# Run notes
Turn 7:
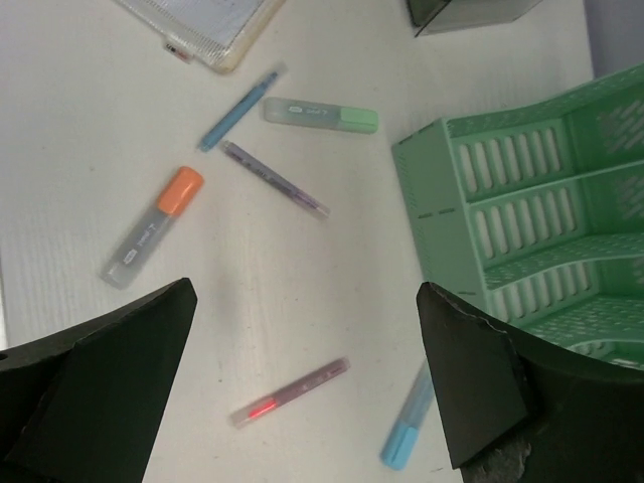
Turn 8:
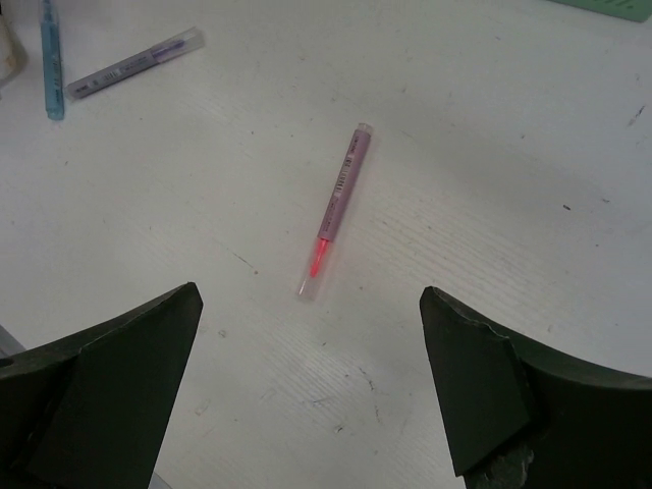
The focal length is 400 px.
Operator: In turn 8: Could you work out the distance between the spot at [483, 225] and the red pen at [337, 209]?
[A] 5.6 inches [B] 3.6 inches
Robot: B
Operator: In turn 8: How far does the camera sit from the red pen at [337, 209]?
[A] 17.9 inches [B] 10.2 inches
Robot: B
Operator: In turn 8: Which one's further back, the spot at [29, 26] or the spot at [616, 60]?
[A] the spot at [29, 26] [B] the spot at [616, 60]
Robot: A
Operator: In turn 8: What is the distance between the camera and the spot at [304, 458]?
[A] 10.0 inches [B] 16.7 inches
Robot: A
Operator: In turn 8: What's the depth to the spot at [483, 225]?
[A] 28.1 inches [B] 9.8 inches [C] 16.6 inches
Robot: B
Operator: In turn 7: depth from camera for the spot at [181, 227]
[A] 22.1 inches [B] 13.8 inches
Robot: B
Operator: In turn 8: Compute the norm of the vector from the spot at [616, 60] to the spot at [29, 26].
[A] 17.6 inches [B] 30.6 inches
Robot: A
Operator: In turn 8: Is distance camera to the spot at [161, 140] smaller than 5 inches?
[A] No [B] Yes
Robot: A
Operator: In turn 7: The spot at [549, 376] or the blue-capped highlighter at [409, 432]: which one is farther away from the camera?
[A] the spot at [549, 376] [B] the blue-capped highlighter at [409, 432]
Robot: B
